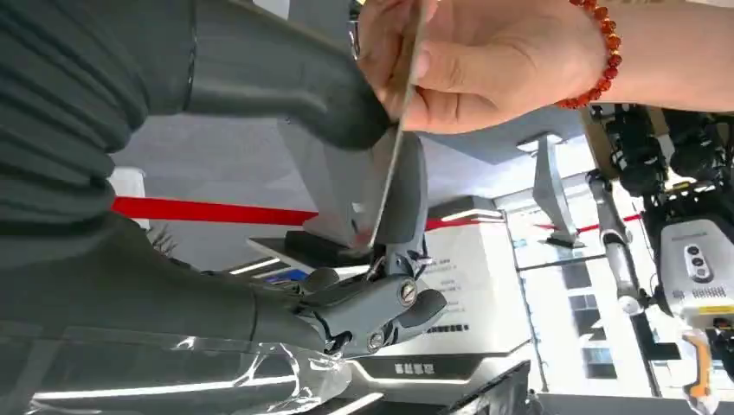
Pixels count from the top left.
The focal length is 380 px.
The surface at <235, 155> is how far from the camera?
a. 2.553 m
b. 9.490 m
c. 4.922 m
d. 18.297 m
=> a. 2.553 m
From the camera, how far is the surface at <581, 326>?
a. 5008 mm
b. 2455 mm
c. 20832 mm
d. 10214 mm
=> a. 5008 mm
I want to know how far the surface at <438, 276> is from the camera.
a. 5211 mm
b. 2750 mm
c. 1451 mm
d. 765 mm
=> a. 5211 mm
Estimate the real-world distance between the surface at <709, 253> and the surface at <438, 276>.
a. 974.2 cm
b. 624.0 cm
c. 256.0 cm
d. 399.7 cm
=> d. 399.7 cm
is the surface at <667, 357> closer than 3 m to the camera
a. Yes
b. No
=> b. No
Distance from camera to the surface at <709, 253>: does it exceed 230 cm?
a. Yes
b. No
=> b. No
